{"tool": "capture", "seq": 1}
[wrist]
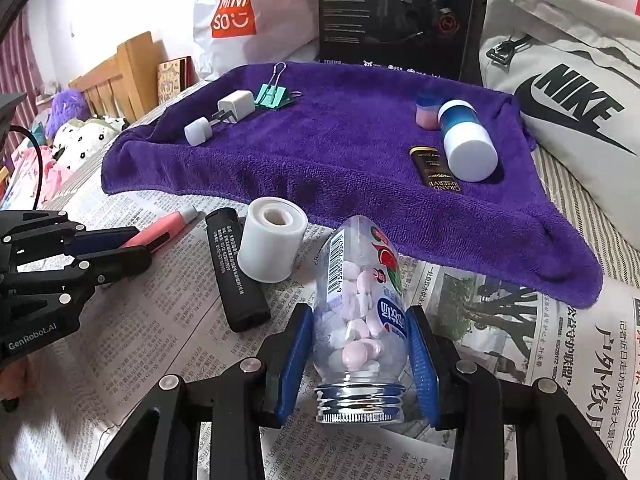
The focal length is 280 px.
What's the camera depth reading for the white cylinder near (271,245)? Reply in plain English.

I'd estimate 116 mm.

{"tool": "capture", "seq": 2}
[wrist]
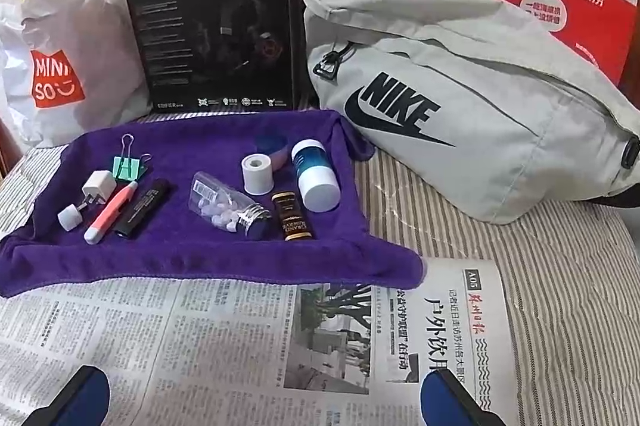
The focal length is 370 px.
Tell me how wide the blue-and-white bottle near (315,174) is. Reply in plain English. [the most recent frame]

About 35 mm, judging by the image.

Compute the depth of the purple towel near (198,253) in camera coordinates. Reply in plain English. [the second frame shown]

Around 280 mm.

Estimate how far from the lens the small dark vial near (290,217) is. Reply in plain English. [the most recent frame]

320 mm, roughly.

